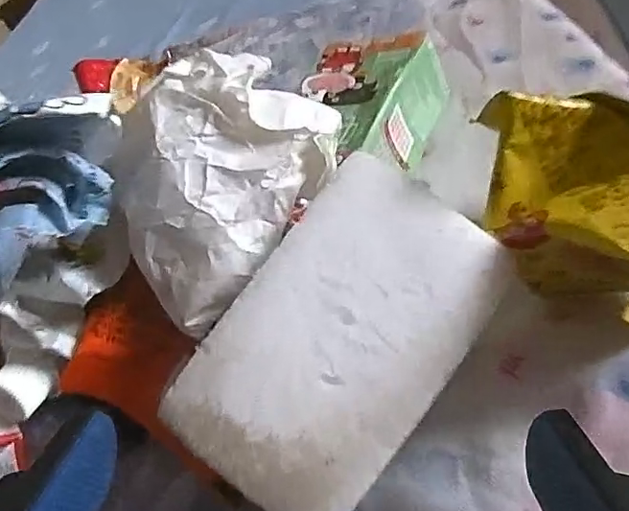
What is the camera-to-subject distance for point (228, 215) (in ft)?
0.458

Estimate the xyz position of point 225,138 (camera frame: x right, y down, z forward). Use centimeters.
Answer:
(-2.2, -2.9, 14.3)

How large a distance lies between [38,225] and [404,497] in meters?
0.111

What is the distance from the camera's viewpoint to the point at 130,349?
0.155 m

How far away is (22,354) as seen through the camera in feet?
0.472

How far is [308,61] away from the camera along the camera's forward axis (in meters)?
0.301

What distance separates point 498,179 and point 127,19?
85.9cm

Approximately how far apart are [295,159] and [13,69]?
3.336ft

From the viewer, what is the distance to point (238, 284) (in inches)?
5.57

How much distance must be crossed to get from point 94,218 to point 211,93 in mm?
43

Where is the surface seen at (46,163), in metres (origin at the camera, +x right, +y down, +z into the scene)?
(-0.066, -0.022, 0.133)

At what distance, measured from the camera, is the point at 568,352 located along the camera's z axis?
5.55 inches

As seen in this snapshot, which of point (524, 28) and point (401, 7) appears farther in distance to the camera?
point (401, 7)

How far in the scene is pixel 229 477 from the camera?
0.120 m

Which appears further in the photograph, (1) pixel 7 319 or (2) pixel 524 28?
(2) pixel 524 28

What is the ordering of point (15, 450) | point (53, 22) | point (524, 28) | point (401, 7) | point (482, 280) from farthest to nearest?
point (53, 22) > point (401, 7) > point (524, 28) > point (15, 450) > point (482, 280)

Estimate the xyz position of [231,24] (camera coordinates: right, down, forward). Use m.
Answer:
(-0.093, -0.258, 0.621)

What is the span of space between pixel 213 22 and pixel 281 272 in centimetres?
60.0

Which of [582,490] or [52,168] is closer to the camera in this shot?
[582,490]

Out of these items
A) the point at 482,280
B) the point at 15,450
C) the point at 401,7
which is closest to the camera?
the point at 482,280

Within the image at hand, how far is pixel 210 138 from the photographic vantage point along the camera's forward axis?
142mm

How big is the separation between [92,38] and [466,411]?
89.9cm

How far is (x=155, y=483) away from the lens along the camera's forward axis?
6.62 inches
